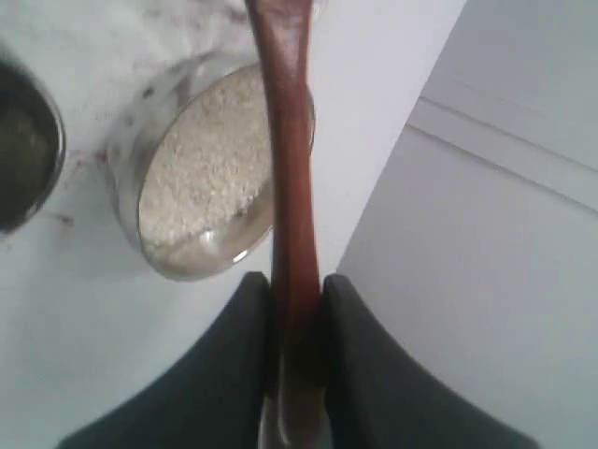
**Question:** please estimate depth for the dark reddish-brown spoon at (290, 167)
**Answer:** 102 millimetres from the camera.

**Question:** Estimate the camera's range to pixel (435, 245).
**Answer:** Roughly 966 millimetres from the viewpoint.

